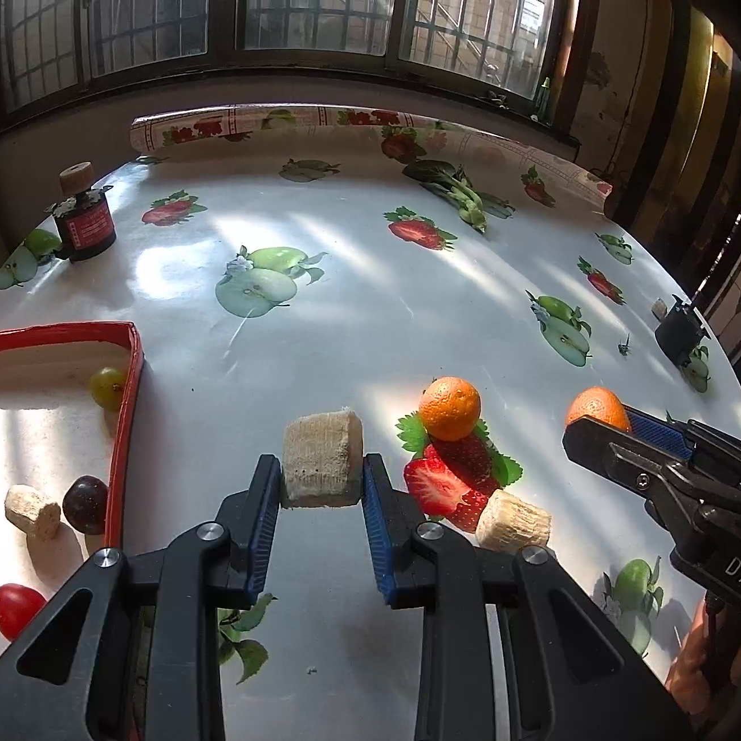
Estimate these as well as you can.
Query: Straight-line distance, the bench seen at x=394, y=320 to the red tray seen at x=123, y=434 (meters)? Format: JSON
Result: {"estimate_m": 0.188}
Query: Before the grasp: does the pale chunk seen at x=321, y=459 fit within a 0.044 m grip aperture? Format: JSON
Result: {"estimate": true}
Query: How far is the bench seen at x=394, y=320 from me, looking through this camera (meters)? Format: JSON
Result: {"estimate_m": 0.244}
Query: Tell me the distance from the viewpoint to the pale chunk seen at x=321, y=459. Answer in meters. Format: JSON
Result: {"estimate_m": 0.108}
